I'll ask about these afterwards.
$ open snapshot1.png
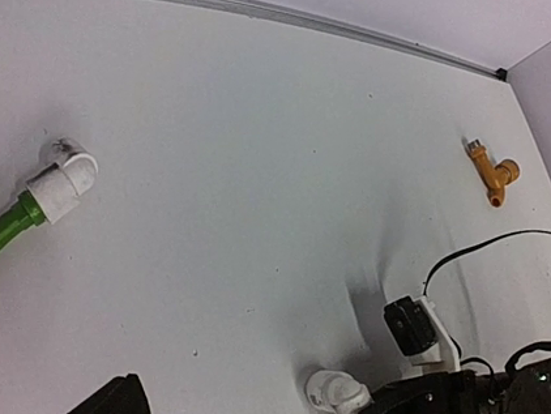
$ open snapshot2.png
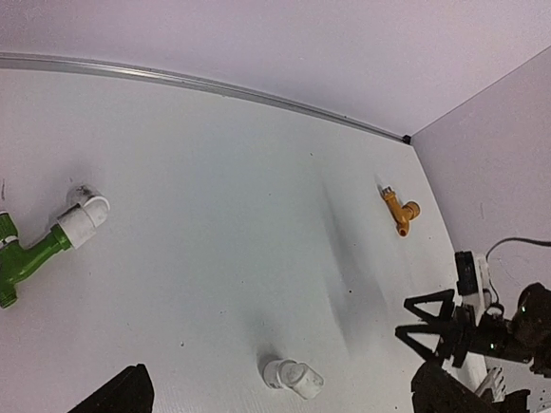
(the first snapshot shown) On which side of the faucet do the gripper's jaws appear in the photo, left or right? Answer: right
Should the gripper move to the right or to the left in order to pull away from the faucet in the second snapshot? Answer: right
